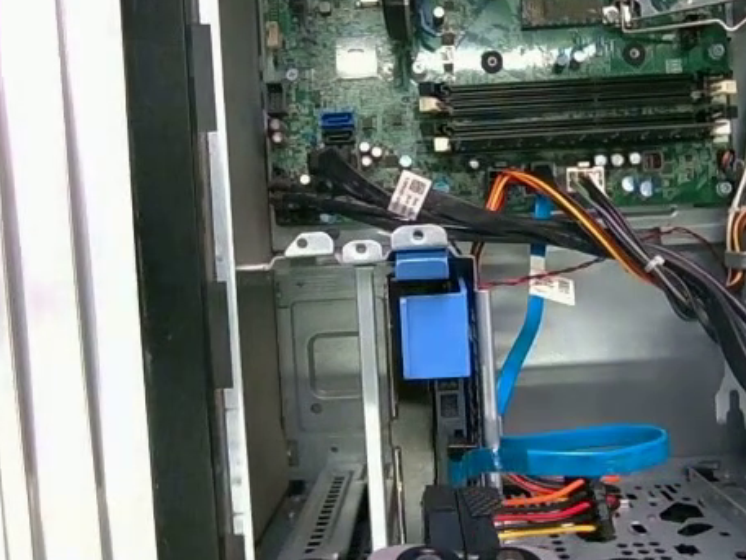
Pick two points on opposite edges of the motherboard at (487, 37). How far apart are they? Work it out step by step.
True size ≈ 24.5 cm
Endpoints: (263, 37), (727, 37)
Size in pixels = 727 - 263 = 464 px
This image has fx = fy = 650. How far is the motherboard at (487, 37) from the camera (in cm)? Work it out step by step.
Depth = focal length * true size / size in pixels = 650 * 24.5 / 464 = 34.3 cm
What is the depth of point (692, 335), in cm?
36.1
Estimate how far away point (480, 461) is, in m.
0.211
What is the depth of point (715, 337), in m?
0.270
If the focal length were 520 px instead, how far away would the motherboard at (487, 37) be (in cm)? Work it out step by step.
Depth = focal length * true size / size in pixels = 520 * 24.5 / 464 = 27.5 cm
